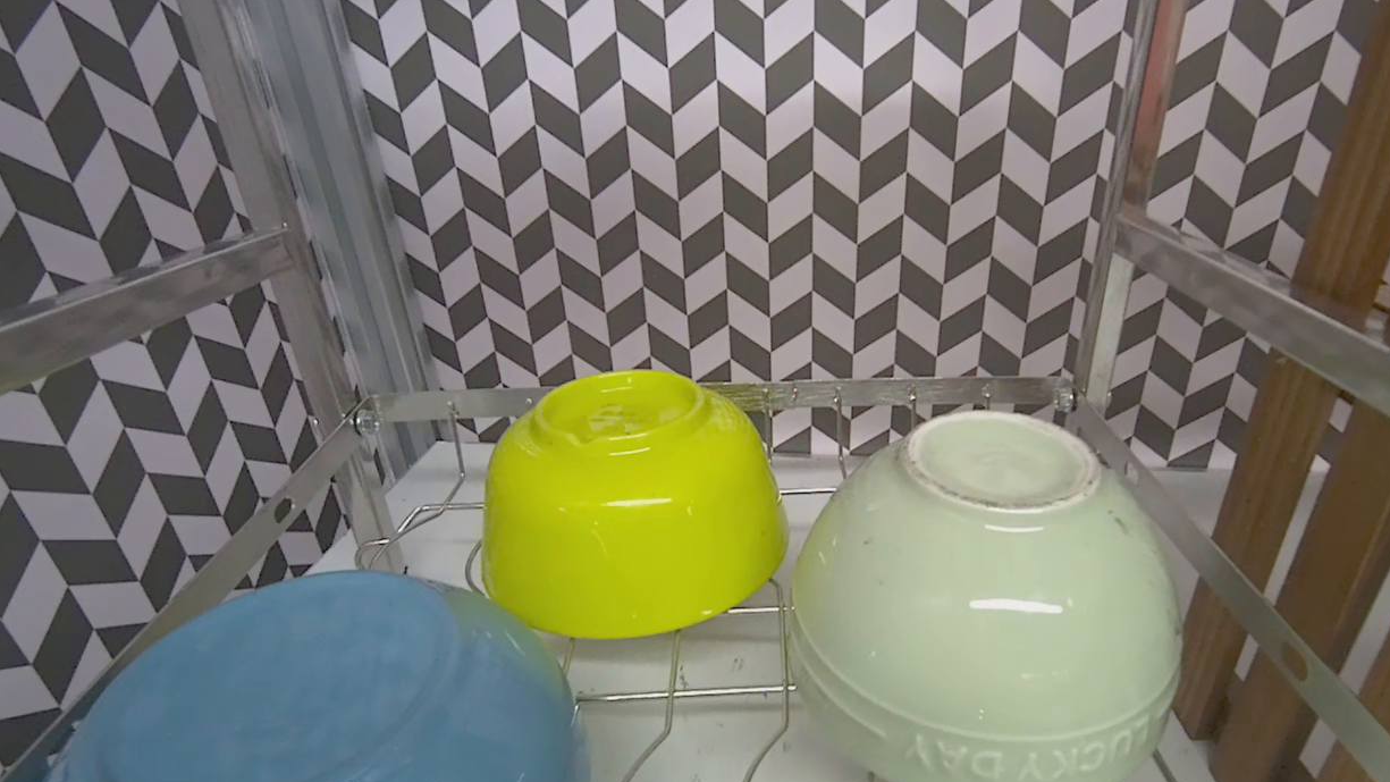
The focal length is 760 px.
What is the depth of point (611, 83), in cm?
39.6
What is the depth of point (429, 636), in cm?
19.5
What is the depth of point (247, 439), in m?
0.385
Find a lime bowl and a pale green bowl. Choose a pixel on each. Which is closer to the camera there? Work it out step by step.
Lime bowl: at (634, 505), depth ~ 25.4 cm
Pale green bowl: at (983, 599), depth ~ 19.1 cm
Depths: 19.1 < 25.4
Answer: pale green bowl
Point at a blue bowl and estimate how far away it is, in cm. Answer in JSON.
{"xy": [317, 780], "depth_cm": 15.9}
